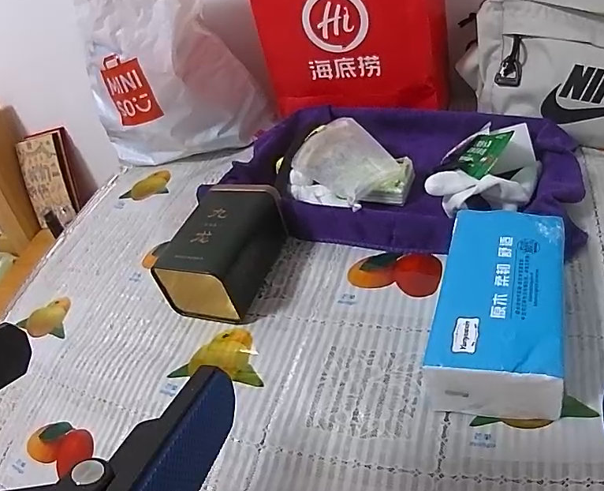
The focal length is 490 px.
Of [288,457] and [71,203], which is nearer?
[288,457]

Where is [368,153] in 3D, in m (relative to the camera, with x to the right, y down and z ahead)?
(0.068, -0.096, 0.497)

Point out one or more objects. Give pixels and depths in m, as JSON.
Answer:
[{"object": "tissue pack", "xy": [501, 309], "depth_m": 0.287}]

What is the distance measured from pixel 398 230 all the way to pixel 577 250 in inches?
6.43

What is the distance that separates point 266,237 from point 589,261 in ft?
0.956

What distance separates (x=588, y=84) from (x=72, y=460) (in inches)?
24.95

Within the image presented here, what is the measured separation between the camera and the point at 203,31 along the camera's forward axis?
0.594 metres

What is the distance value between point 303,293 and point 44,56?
2.645ft

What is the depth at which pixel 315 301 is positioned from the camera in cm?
42.1

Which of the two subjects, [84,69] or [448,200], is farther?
[84,69]

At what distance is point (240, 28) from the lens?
0.716m

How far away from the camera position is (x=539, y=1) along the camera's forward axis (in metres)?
0.462

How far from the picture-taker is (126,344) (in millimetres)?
440

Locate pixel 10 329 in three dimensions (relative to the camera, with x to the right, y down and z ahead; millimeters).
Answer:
(-104, 28, 147)

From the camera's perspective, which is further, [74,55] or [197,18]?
[74,55]

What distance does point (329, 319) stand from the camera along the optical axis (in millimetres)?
403

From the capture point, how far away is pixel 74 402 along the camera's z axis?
398 mm

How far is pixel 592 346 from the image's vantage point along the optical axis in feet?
1.006
